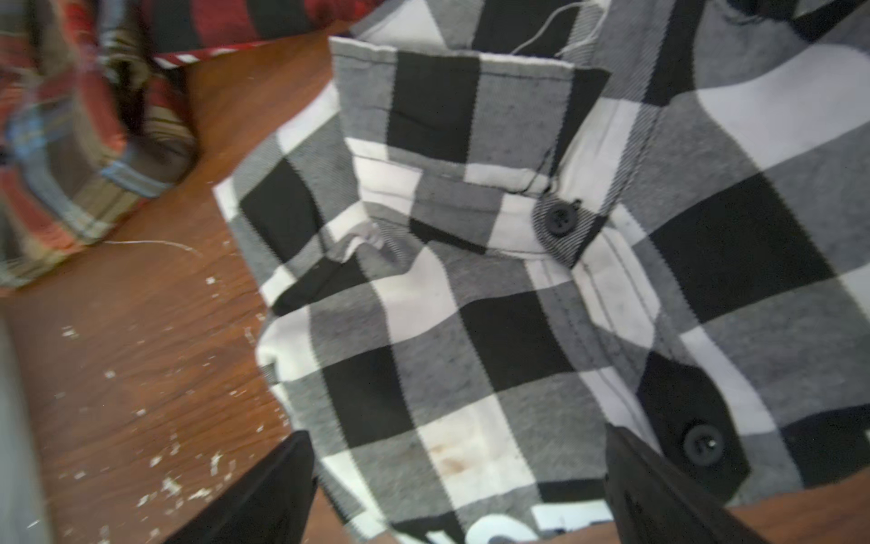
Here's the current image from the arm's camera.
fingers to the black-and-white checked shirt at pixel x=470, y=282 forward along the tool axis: 7.6 cm.
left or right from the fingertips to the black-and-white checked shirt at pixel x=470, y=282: Right.
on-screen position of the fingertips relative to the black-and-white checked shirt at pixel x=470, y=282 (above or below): Below.
